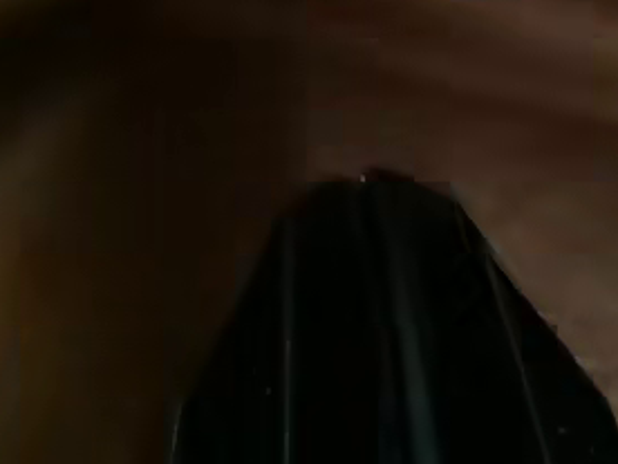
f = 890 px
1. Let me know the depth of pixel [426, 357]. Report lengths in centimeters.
7 centimeters
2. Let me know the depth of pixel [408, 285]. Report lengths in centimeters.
7 centimeters
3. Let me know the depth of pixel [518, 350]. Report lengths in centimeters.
7 centimeters
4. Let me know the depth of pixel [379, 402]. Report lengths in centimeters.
6 centimeters
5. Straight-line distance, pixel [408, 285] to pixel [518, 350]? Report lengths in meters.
0.01 meters
